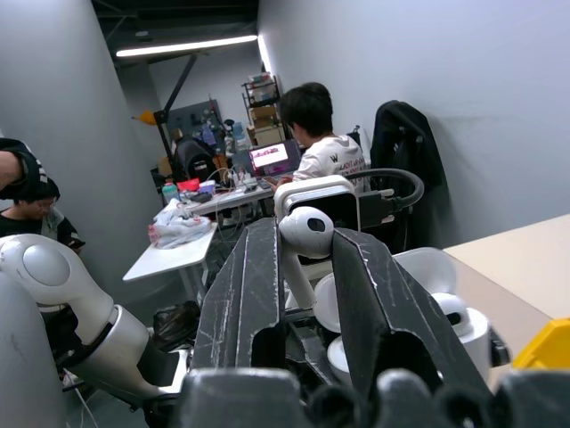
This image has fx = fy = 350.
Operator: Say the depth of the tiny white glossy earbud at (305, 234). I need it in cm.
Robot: 9.7 centimetres
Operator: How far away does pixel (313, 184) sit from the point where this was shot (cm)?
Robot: 20.2 centimetres
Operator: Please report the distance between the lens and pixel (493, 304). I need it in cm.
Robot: 49.2 centimetres
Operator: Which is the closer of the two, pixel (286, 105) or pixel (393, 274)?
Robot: pixel (393, 274)
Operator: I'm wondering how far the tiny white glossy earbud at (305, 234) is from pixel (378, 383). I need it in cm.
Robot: 5.0 centimetres
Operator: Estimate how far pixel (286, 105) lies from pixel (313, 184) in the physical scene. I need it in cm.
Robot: 115.8 centimetres
